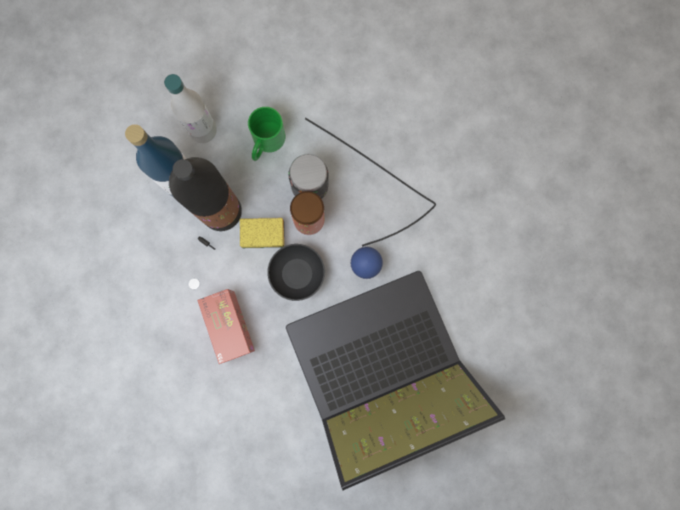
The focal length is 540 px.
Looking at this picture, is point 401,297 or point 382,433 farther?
point 401,297

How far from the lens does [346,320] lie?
1.112 meters

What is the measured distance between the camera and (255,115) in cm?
111.1

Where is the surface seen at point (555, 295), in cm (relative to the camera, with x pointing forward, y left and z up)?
(114.1, -45.7, -8.6)

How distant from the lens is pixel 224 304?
1047mm

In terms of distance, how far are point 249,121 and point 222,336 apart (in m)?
0.433

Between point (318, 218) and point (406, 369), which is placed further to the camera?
point (406, 369)

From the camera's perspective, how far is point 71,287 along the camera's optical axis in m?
1.120

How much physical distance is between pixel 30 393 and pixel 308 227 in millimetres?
658

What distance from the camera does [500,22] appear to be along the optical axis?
4.008 ft

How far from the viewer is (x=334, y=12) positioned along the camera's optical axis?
3.987 feet

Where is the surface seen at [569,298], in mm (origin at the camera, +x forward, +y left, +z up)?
(1141, -486, -93)

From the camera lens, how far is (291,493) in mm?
1076

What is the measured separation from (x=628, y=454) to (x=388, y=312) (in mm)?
568

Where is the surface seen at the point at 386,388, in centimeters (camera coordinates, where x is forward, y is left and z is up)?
(109.6, -9.4, -27.1)

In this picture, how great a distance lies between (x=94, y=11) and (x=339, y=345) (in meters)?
0.917

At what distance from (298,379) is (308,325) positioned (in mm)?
113

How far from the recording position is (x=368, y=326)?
1111mm

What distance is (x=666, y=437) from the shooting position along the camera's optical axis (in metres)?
1.107

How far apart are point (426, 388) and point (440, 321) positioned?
0.140 metres
